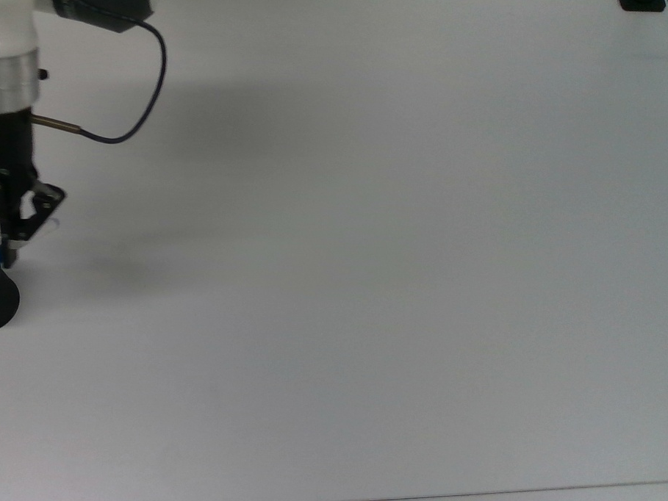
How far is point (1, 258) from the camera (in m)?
0.647
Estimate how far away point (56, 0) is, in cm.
55.7
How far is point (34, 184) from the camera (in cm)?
59.9
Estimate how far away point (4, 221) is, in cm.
61.3
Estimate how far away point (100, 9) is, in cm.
55.6
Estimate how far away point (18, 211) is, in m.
0.631
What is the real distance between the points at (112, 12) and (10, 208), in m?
0.209
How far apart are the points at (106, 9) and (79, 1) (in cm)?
2.4
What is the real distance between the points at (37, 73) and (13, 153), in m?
0.072
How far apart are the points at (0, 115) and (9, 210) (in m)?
0.101
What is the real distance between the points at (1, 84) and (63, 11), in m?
0.102
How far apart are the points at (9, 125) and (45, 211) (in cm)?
9.0
